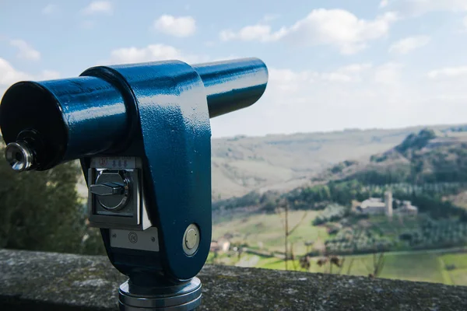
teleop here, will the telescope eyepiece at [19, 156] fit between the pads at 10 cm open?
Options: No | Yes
Yes
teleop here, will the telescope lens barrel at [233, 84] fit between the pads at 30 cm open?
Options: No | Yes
Yes
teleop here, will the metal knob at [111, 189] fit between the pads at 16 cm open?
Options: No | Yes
Yes
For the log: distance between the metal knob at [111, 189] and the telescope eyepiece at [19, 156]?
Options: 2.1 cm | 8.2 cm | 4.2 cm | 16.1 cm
16.1 cm
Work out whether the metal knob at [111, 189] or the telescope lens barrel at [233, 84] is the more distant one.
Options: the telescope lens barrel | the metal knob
the telescope lens barrel
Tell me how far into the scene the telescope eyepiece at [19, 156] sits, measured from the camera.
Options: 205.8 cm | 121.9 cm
121.9 cm
